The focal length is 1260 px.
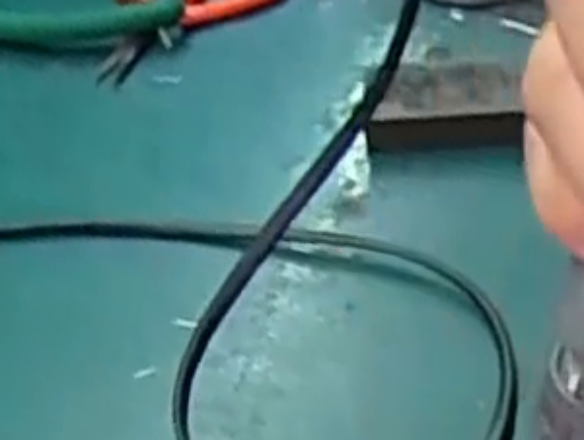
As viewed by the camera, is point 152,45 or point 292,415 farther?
point 152,45

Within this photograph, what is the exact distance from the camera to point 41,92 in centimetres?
49.5

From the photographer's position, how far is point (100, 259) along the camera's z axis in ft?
1.389

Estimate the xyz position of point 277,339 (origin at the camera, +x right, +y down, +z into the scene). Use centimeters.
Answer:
(-0.4, 3.7, 39.1)

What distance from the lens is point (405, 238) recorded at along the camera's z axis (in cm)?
41.1

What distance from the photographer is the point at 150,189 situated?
45.5 centimetres

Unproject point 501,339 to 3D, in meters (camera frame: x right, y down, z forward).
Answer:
(0.063, 0.036, 0.374)

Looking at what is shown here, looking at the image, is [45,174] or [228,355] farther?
[45,174]

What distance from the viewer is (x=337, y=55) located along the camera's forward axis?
49.1 cm

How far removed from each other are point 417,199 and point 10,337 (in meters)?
0.140

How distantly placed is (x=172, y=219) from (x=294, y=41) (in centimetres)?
10.6

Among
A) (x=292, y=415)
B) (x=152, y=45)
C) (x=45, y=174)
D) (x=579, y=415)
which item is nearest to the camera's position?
(x=579, y=415)

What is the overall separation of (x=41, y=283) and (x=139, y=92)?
0.104m

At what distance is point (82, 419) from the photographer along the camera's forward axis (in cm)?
38.5

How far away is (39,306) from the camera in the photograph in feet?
1.358

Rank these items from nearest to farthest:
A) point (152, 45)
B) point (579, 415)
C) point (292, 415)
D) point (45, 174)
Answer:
point (579, 415) < point (292, 415) < point (45, 174) < point (152, 45)

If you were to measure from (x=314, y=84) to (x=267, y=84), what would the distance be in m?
0.019

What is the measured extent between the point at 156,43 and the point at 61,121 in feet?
0.175

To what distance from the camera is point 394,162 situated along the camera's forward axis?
1.435ft

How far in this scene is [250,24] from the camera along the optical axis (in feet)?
1.668

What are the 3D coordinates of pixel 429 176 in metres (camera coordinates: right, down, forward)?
(0.047, -0.015, 0.428)

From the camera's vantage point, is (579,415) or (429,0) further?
(429,0)

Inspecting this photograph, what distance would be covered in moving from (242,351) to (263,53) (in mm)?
153
